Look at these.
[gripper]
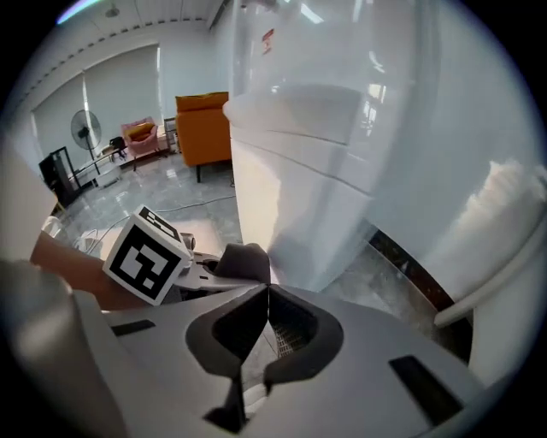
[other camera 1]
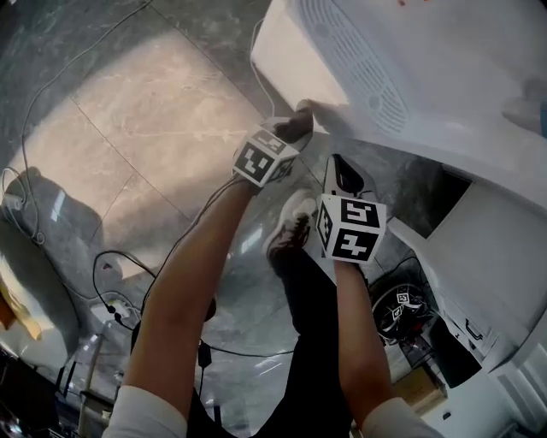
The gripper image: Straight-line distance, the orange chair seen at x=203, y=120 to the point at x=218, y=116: 0.115 m.
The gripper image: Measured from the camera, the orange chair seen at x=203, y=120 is 0.710 m away.
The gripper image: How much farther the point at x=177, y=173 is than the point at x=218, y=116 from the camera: 0.419 m.
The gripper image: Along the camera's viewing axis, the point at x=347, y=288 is 0.393 m out.
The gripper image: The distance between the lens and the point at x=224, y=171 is 1.147 m.
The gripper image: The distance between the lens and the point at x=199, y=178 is 0.945 m.
